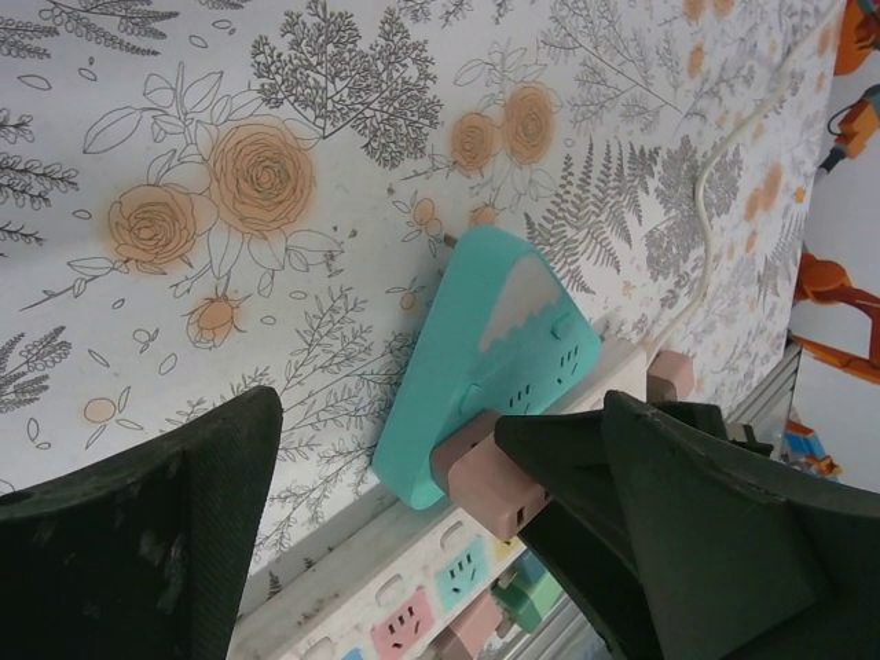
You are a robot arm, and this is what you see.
Question: Relative to the small pink plug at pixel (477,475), is the teal plastic socket block at pixel (505,340) up or down in the image?
Answer: up

Question: Is the gripper to the left or right of the teal plastic socket block at pixel (505,340) in the image?
Answer: left

Question: If we want the gripper farther from the small pink plug, do we nudge it right or left?
Answer: left

